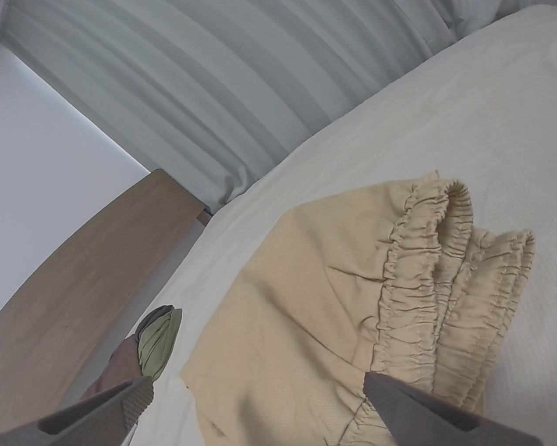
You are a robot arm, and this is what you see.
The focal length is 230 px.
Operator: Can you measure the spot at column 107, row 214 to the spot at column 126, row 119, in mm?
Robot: Straight line: 585 mm.
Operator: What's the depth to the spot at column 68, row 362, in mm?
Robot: Depth: 514 mm.
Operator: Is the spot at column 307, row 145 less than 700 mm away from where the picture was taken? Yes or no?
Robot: No.
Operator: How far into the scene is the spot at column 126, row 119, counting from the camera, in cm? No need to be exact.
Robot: 111 cm from the camera.
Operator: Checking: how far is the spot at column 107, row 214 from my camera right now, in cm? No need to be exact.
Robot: 94 cm or so.
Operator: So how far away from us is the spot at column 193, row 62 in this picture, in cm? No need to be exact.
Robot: Approximately 92 cm.
